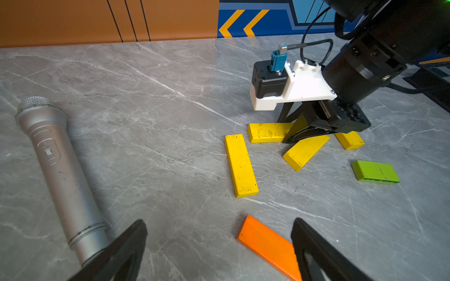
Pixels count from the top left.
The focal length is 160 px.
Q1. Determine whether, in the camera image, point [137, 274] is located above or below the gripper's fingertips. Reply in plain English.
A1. In the camera image, point [137, 274] is below the gripper's fingertips.

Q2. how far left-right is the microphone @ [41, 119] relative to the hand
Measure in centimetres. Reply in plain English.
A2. The lateral offset of the microphone @ [41, 119] from the gripper fingertips is 23.8 centimetres left.

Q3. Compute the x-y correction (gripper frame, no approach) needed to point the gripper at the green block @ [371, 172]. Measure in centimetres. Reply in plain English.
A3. The in-plane displacement from the gripper axis to the green block @ [371, 172] amounts to 23.6 centimetres right and 6.9 centimetres down.

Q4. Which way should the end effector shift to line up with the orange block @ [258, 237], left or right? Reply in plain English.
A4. For alignment with the orange block @ [258, 237], the direction of travel is right.

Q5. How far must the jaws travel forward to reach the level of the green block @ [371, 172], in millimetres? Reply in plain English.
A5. The forward offset of the green block @ [371, 172] from the gripper's fingertips along the approach axis is 134 millimetres.

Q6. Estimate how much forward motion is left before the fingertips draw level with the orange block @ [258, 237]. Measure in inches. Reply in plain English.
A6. The gripper's remaining advance to be level with the orange block @ [258, 237] is 2.0 inches.

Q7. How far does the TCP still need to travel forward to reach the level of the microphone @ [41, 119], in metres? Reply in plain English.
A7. Along the tool axis, the microphone @ [41, 119] sits beyond the tool tip by 0.134 metres.

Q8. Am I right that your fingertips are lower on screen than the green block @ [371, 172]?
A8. Yes.

